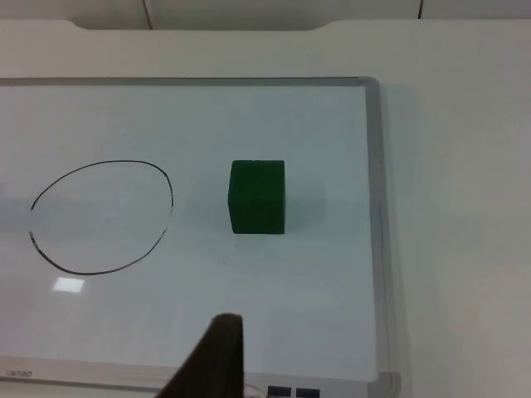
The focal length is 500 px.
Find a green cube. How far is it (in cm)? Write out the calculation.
Location: (257, 186)
Edges: (256, 161), (256, 233)
Apparent size = 233 - 161 = 72 px
Real size ≈ 6.6 cm
Depth = focal length · real size / apparent size = 500 · 6.6 / 72 = 45.8 cm
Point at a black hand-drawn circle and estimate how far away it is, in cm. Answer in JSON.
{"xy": [45, 256], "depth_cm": 47.4}
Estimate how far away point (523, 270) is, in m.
0.427
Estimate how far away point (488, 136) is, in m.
0.532
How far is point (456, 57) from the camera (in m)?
0.623
